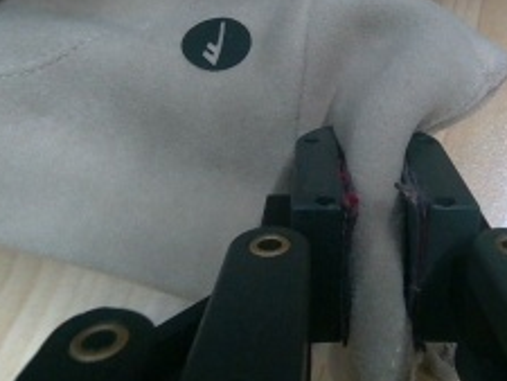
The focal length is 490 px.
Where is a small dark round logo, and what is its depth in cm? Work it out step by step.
Position in the image: (217, 41)
Edges: (183, 45), (251, 45)
Size in pixels = 251 - 183 = 68 px
True size ≈ 2.0 cm
Distance = focal length × true size / size in pixels = 490 × 2.0 / 68 = 14.4 cm
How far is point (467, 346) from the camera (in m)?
0.075
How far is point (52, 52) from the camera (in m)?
0.138
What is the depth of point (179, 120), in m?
0.126
